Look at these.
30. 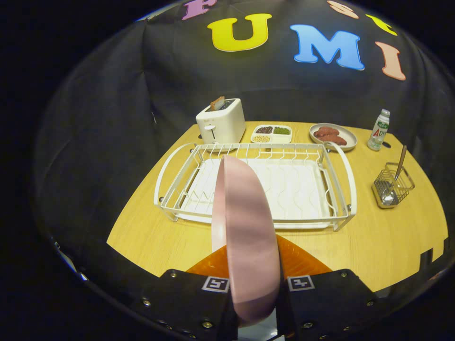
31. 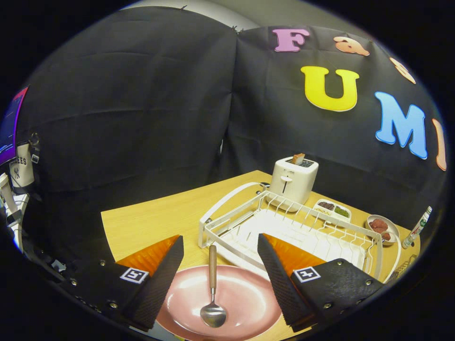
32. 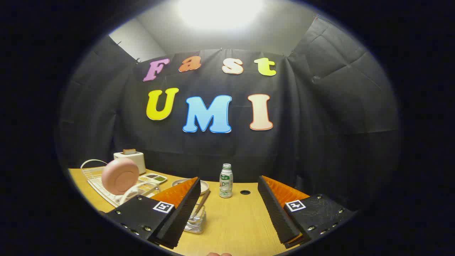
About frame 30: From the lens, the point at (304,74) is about 51 cm away.
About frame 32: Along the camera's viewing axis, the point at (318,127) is 58 cm out.
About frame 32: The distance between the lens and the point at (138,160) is 55 cm.
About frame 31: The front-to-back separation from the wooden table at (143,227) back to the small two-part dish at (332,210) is 15 cm.
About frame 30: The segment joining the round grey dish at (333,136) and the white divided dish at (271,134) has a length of 25 cm.
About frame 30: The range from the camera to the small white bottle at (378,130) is 34 cm.
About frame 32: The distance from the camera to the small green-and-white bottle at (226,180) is 44 cm.
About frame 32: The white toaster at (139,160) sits 56 cm from the camera.
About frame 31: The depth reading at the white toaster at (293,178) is 42 cm.
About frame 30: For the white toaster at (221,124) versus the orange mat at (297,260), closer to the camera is the orange mat.
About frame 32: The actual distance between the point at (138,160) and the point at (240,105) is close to 81 cm.
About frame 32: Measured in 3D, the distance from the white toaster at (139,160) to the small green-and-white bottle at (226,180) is 58 cm.
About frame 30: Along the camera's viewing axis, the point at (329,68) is 43 cm out.
